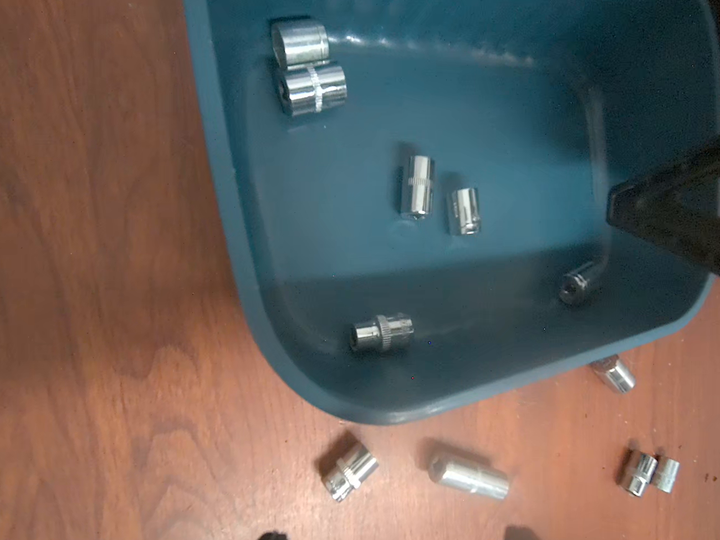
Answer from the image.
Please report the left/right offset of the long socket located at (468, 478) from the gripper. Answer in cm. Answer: right: 3.7 cm
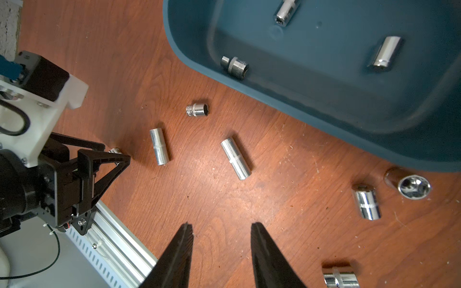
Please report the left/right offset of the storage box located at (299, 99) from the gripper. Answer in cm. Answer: right: 7.4 cm
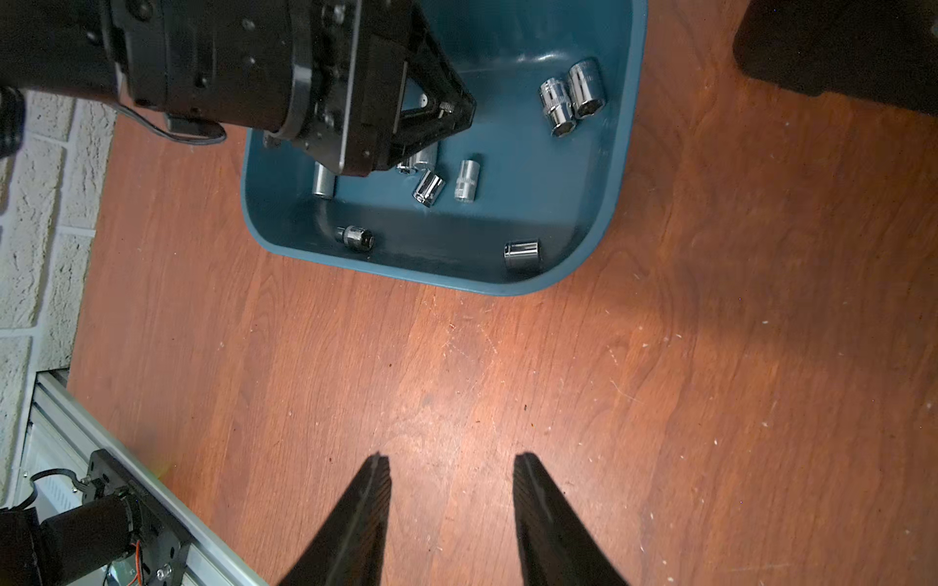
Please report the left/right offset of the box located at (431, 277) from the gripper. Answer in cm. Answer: left: 1.4 cm
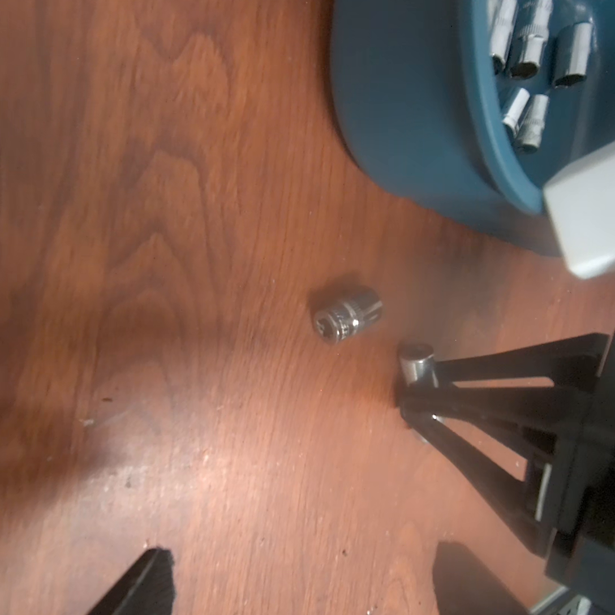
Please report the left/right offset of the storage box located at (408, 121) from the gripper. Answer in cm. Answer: right: 2.9 cm
